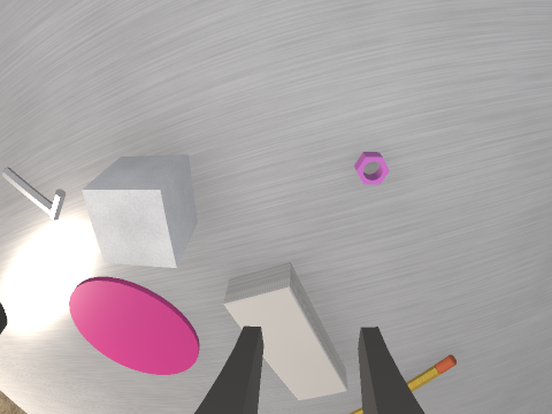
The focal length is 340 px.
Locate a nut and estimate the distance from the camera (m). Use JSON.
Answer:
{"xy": [376, 175], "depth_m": 0.143}

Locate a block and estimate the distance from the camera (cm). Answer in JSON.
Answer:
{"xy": [288, 330], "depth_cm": 17.1}

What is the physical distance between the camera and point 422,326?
19.5cm

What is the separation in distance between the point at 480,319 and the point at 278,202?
0.164m

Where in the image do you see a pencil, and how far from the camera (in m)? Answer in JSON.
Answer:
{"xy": [427, 375], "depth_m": 0.215}

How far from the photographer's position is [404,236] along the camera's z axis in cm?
16.2

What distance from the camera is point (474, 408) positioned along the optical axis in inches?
10.37

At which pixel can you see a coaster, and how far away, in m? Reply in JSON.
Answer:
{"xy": [133, 326], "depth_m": 0.204}

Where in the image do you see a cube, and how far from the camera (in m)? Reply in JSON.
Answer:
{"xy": [143, 209], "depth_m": 0.121}

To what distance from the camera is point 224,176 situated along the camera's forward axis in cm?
15.2

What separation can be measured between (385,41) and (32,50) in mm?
166

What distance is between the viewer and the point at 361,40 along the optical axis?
0.390ft

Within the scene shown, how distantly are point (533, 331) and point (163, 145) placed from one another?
0.294 metres

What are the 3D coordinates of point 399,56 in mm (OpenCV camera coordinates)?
(49, -61, 120)

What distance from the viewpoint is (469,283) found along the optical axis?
17.6cm

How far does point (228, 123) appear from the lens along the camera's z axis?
139 millimetres

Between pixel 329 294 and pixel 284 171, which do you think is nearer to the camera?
pixel 284 171

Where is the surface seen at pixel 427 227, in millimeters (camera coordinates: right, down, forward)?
(77, 10, 158)

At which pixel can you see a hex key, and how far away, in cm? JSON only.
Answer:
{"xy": [36, 194], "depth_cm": 15.8}

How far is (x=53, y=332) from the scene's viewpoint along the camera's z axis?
229 mm
